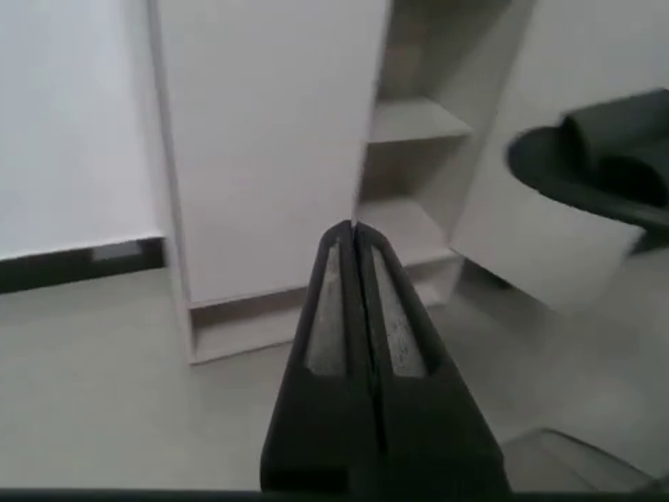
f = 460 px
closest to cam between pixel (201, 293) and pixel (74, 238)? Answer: Pixel (201, 293).
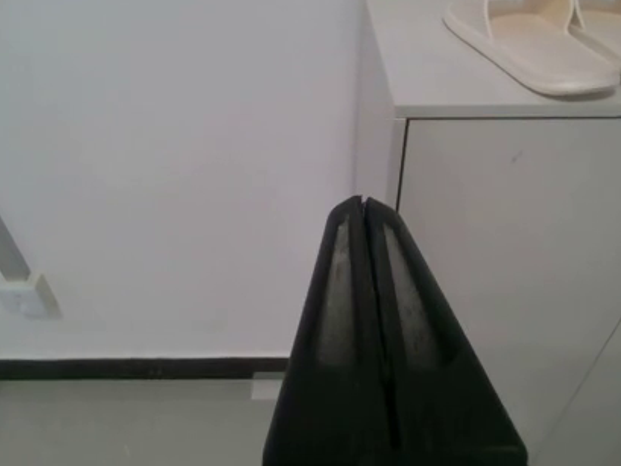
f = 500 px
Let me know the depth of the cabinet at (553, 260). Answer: 18.8 inches.
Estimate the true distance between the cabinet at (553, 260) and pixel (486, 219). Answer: 3.8 inches.
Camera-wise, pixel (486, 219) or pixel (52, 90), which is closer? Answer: Pixel (486, 219).
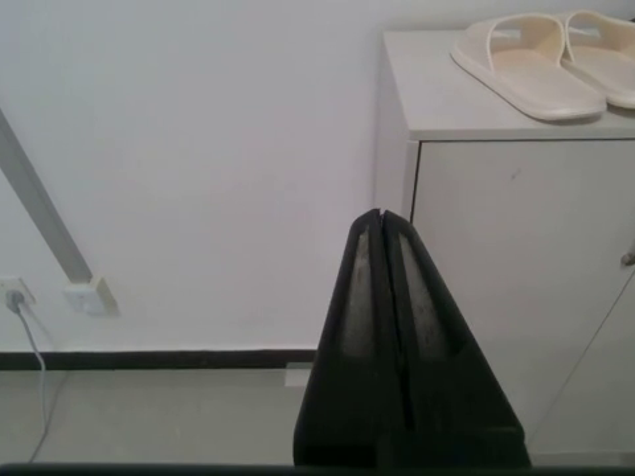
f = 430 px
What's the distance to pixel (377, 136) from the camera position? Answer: 27.4 inches.
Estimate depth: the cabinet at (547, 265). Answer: 18.4 inches.
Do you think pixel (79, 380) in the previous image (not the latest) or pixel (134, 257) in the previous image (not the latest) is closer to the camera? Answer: Pixel (134, 257) in the previous image (not the latest).
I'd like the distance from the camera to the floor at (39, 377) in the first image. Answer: 28.1 inches.
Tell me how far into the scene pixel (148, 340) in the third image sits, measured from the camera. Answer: 41.6 inches.
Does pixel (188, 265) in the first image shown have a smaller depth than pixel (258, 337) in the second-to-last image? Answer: Yep.
